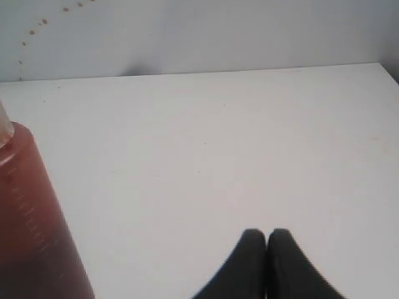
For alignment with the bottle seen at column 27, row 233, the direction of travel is left.
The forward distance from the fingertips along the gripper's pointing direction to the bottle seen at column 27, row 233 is 110 mm.
